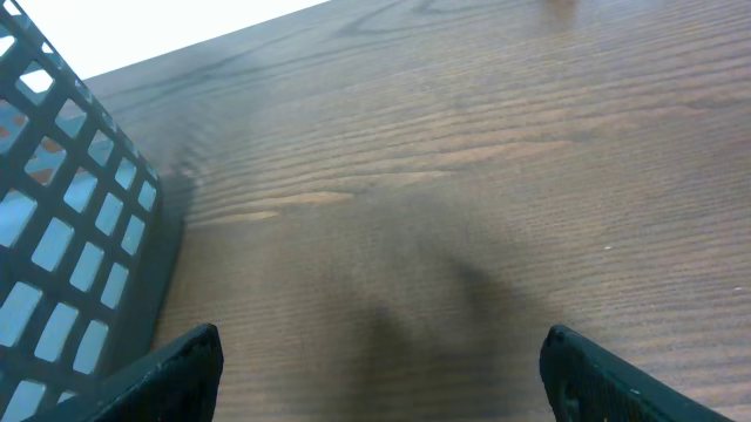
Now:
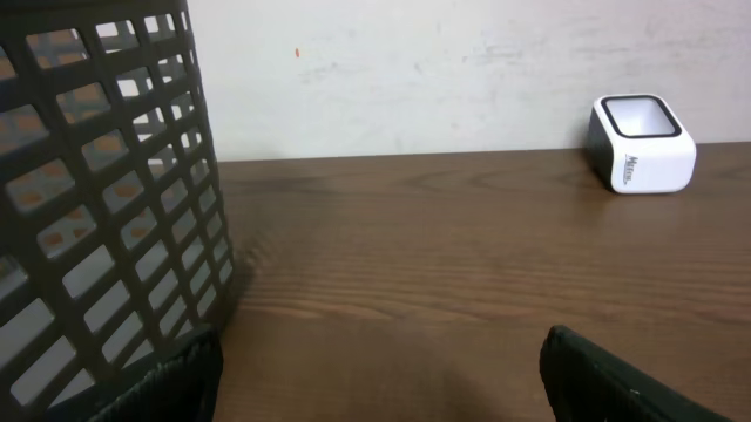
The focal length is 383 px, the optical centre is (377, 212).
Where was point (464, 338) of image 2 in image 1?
[433, 197]
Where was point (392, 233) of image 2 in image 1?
[336, 99]
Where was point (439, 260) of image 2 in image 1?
[394, 116]
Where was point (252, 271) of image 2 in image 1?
[192, 183]
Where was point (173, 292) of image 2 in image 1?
[73, 241]
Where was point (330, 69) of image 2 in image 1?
out of view
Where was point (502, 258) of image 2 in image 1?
[464, 95]
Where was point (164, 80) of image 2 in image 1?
out of view
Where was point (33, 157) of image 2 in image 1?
out of view
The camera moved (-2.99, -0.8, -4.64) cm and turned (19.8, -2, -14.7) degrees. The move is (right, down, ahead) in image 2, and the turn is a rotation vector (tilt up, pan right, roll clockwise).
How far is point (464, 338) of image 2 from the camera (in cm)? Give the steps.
In image 1: (433, 197)
Lens distortion: small
Corrected for the turn = (433, 197) rotated by (-19.8, 2, 14.7) degrees = (435, 350)
Disparity in x = 435 - 464 = -29 px
Pixels from centre = 435 - 377 = 58 px
Depth = (focal length × move right - pixels from centre × move ahead) / disparity = (383 × (-2.99) - 58 × (-4.64)) / (-29) = (-1145.17 - (-269.12)) / (-29) = -876.05 / (-29) = 30.2 cm
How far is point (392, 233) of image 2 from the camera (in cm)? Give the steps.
In image 1: (336, 99)
Lens distortion: small
Corrected for the turn = (336, 99) rotated by (-19.8, 2, 14.7) degrees = (363, 229)
Disparity in x = 363 - 392 = -29 px
Pixels from centre = 363 - 377 = -14 px
Depth = (focal length × move right - pixels from centre × move ahead) / disparity = (383 × (-2.99) - (-14) × (-4.64)) / (-29) = (-1145.17 - 64.96) / (-29) = -1210.13 / (-29) = 41.7 cm
